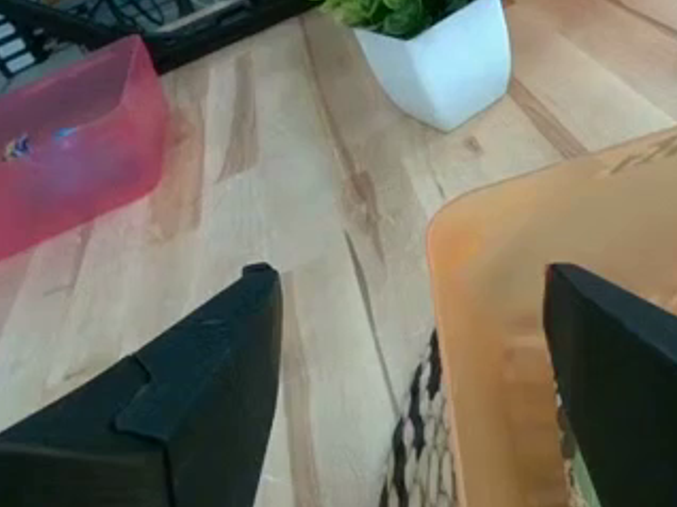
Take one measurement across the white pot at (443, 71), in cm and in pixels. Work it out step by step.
True size ≈ 7.9 cm
Edges: (381, 86), (510, 49)
Size in pixels = √((510 - 381)² + (86 - 49)²) = 134 px
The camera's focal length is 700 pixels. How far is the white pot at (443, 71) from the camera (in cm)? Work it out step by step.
Distance from the camera = focal length × true size / size in pixels = 700 × 7.9 / 134 = 41.3 cm
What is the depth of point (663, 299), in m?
0.248
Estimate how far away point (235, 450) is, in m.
0.081
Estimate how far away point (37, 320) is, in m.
0.416
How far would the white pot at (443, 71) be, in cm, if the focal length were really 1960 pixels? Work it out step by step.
Distance from the camera = focal length × true size / size in pixels = 1960 × 7.9 / 134 = 115.6 cm
